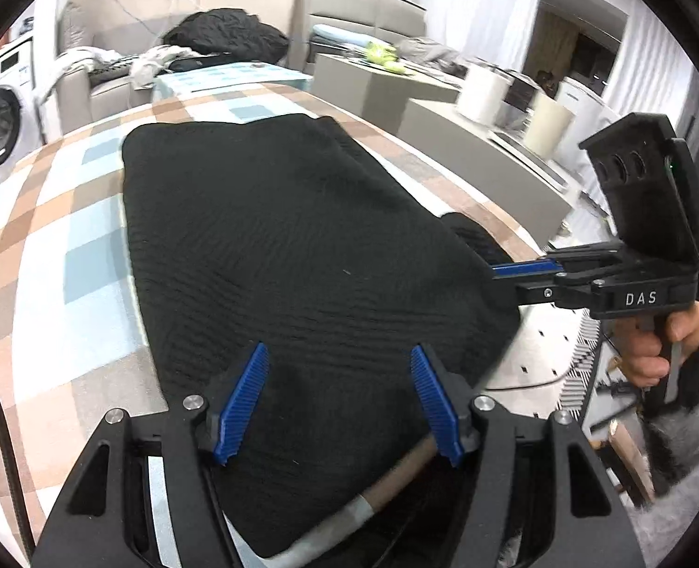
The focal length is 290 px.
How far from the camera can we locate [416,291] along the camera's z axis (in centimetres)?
19.0

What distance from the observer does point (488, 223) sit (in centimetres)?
34.5

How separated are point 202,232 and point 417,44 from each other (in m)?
2.887

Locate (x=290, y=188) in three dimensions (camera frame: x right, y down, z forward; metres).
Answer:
(-0.049, -0.079, 0.226)

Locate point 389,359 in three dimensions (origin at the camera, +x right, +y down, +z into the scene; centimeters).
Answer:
(2.2, 4.3, 15.7)

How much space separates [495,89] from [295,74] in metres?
1.062

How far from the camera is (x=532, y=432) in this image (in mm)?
64

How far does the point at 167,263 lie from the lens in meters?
0.155

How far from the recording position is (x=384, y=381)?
14.9cm

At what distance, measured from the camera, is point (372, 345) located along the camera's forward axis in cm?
16.1

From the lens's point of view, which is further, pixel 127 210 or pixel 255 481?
pixel 127 210

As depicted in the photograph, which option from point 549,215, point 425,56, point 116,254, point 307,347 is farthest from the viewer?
point 425,56

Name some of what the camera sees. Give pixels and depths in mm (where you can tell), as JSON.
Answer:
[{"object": "checked tablecloth", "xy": [67, 268]}, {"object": "black knit garment", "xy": [291, 259], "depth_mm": 189}]

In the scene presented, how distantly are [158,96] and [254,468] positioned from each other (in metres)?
1.597

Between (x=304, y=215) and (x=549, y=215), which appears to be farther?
(x=549, y=215)

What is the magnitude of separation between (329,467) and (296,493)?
0.021 m

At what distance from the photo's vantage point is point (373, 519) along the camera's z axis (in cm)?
10.9

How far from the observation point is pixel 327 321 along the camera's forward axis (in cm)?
16.6
